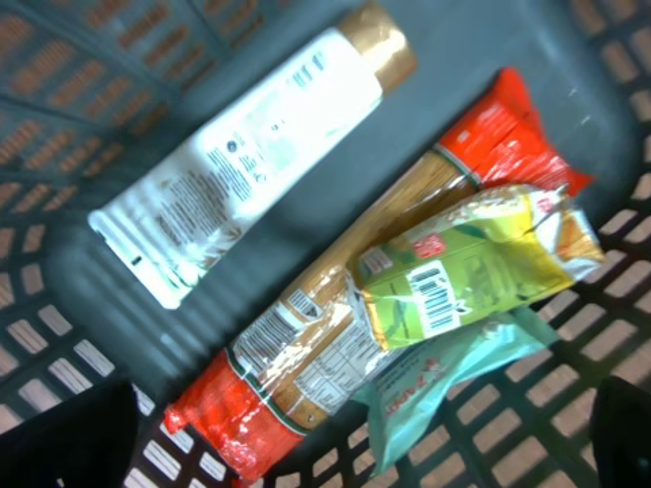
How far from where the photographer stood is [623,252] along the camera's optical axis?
0.809 feet

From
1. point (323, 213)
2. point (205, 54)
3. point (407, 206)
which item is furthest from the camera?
point (323, 213)

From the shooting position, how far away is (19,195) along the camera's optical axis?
0.762ft

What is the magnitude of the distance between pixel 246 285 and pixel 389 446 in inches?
5.37

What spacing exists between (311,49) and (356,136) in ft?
0.21

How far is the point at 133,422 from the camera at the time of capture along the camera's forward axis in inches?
3.89

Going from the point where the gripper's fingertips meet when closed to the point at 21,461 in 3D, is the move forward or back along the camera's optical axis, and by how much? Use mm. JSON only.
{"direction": "back", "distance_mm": 27}

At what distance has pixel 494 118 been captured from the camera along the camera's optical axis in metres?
0.26

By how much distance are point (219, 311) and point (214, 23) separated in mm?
176

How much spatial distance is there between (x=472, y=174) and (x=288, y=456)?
0.753ft

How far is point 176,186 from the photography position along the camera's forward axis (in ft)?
0.88

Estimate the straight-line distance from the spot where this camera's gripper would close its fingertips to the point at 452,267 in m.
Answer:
0.14

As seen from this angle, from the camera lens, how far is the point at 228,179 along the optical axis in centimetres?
26.2

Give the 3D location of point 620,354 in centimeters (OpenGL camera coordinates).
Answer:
(14.2, -5.3, -20.1)

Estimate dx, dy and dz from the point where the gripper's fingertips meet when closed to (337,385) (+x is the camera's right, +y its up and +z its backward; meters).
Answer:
(0.001, -0.053, -0.176)

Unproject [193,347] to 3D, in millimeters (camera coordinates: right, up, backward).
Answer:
(-90, -71, -307)

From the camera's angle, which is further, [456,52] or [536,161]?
[456,52]

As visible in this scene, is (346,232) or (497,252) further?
(346,232)

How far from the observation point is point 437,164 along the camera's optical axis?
0.862 ft

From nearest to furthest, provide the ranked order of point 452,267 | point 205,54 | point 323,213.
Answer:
1. point 452,267
2. point 205,54
3. point 323,213

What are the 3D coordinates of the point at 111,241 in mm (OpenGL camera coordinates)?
(-133, 1, -284)

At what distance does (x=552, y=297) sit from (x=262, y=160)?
0.19 meters

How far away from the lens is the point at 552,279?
227 mm

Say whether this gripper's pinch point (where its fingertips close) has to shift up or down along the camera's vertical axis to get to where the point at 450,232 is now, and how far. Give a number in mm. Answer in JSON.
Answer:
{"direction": "up", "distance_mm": 40}

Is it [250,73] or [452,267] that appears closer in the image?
[452,267]

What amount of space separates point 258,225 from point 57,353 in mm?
137

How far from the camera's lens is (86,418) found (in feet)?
0.27
